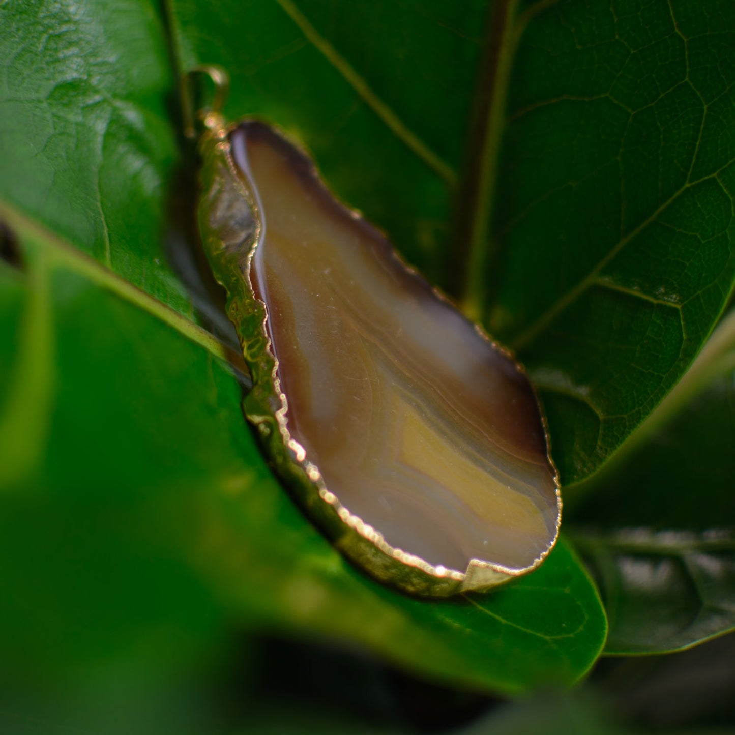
### Calculate the distance from the point at (x=258, y=381) to the agate pendant at (x=372, y=379). [cm]
1.1

### How far from the gold bail loop at (x=206, y=110) is the point at (x=524, y=325), in cm?
4.0

### The agate pendant at (x=372, y=379) — depth, in cm?
9.9

### Which is nearer in depth, the point at (x=258, y=381) or the point at (x=524, y=325)?
point at (x=258, y=381)

### What's the z-distance of the gold bail loop at (x=206, y=110) from the camera, in cm?
11.0

